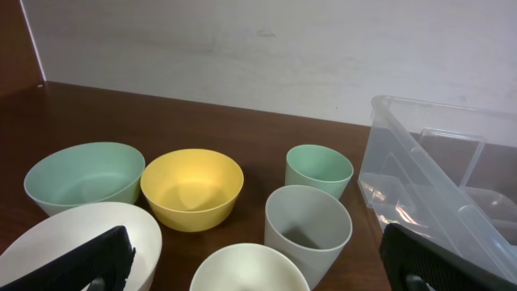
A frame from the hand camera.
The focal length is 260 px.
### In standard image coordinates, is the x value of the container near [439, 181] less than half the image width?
no

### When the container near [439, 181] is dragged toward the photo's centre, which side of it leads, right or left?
left

